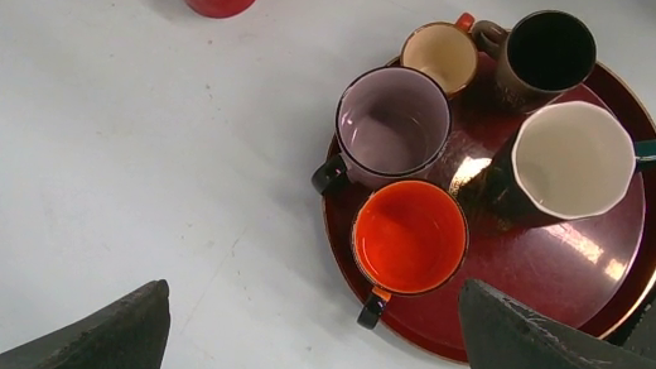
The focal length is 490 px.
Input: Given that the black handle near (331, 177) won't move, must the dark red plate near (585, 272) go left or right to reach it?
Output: left
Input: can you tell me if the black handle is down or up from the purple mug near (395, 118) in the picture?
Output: down
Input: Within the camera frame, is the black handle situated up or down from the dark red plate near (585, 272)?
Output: up
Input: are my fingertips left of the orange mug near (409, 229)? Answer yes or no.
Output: Yes
